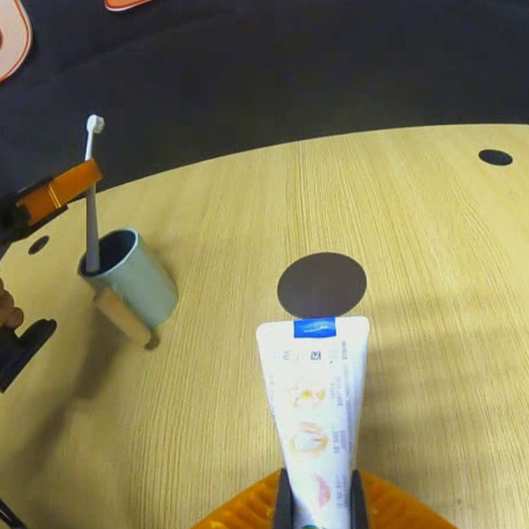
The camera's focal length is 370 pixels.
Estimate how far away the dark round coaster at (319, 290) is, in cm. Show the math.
Physical size ≈ 8.7 cm
Opposite edges: (278, 287), (365, 283)
Size in the image = √((365 − 278)² + (287 − 283)²) = 87 px
Distance from the camera = focal length × physical size / size in the image = 370 × 8.7 / 87 = 37.0 cm
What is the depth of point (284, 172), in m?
0.540
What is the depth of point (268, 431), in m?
0.276
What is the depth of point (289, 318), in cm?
34.7
